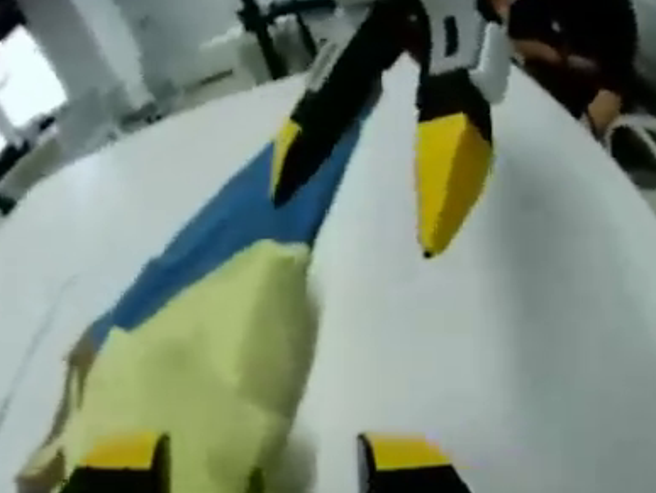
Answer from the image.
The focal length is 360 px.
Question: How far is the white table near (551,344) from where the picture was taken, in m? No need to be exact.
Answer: Approx. 0.16 m.

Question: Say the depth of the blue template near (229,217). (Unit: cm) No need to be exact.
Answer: Approx. 31 cm.

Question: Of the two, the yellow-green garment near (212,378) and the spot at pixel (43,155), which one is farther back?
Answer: The spot at pixel (43,155).

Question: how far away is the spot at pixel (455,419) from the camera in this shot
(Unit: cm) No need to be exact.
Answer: Approx. 14 cm.

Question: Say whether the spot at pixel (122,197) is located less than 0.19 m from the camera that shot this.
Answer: No.

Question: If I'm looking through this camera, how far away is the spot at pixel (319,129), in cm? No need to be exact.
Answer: Approx. 20 cm.

